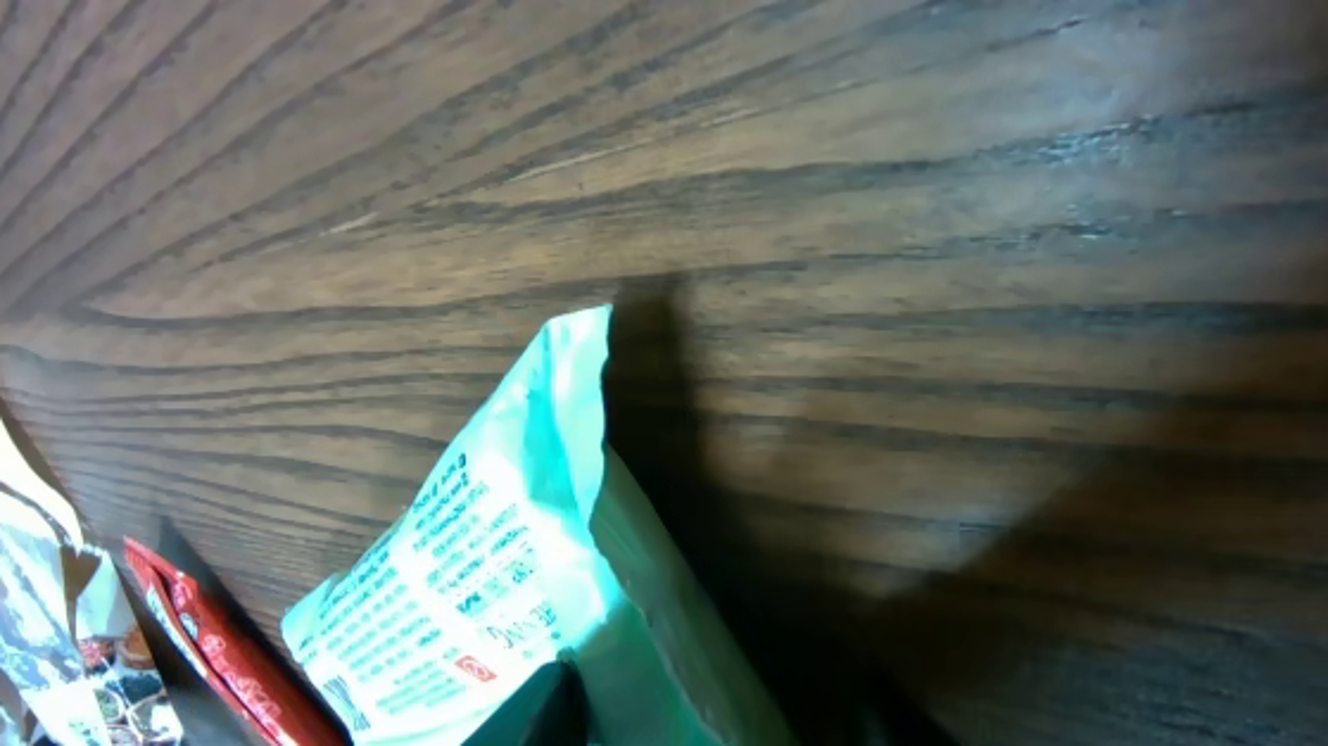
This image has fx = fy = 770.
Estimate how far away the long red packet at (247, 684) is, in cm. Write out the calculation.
Physical size ≈ 1.7 cm
Endpoints: (227, 705), (273, 660)
Apparent size = √((273 − 227)² + (705 − 660)²) = 64 px
Depth = focal length × physical size / apparent size = 770 × 1.7 / 64 = 20.5 cm
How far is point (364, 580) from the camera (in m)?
0.115
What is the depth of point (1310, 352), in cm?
5.6
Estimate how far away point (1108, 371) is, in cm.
6.4
